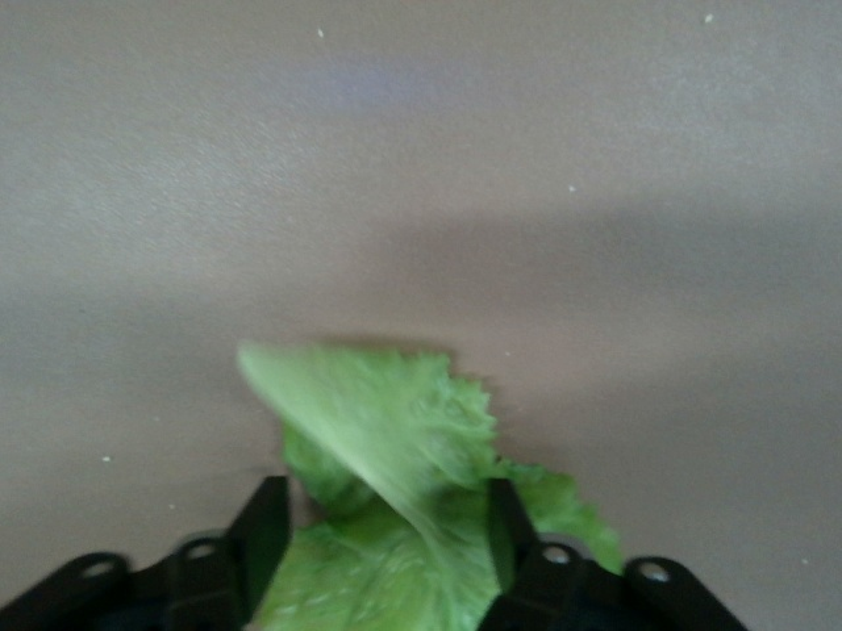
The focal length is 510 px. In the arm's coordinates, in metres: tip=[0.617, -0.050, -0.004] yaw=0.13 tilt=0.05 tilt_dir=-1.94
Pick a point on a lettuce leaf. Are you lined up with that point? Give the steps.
Lettuce leaf: at (395, 448)
Where the gripper would land: (390, 502)
Error right in the picture ≈ 0.004 m
Error up in the picture ≈ 0.029 m
Picture right, in the arm's axes = (cos(yaw), sin(yaw)) = (cos(0.13), sin(0.13)) = (0.992, 0.130)
Picture up, in the arm's axes = (-sin(yaw), cos(yaw)) = (-0.130, 0.992)
Move = error right * picture right + error up * picture up = 0.004 * (0.992, 0.130) + 0.029 * (-0.130, 0.992) = (0.000, 0.029) m
New position = tip + move = (0.617, -0.050) + (0.000, 0.029) = (0.617, -0.021) m
Distance to move = sqrt(0.000^2 + 0.029^2) = 0.029 m
Lined up (within 0.02 m)? 0.029 >= 0.02, so no
